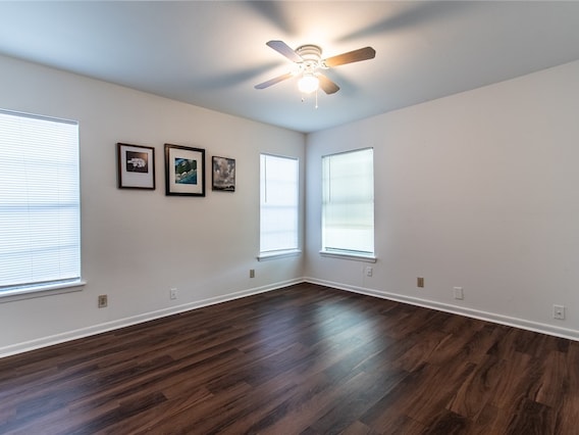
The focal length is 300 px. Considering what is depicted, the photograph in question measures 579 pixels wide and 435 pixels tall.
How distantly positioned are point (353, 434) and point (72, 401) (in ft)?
5.79

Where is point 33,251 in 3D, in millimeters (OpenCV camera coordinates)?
(-2309, 307, 2679)

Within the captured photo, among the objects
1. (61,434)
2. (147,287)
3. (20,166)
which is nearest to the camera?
(61,434)

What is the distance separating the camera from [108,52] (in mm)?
2446

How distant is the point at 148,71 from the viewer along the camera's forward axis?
279cm

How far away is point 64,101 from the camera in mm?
2787

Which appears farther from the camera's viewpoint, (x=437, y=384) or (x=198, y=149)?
(x=198, y=149)

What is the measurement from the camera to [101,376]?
2.21 metres

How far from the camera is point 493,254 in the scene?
325cm

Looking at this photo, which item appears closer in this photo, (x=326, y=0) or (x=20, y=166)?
(x=326, y=0)

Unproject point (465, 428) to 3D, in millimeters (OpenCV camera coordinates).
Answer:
(982, 1177, 1699)

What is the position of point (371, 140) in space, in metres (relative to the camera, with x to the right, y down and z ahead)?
(1.15, -1.08, 4.24)

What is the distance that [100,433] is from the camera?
1.65 m

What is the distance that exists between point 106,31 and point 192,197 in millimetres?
1921

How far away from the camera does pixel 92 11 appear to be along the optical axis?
1950 mm

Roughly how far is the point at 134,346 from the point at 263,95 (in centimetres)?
285

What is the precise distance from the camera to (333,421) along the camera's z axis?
5.76 ft

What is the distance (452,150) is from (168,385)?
365cm

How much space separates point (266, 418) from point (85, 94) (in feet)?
10.5

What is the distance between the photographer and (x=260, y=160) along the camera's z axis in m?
4.49

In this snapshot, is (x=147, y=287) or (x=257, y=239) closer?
(x=147, y=287)

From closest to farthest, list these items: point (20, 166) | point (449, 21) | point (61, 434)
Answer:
point (61, 434) < point (449, 21) < point (20, 166)

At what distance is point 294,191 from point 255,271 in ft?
4.84
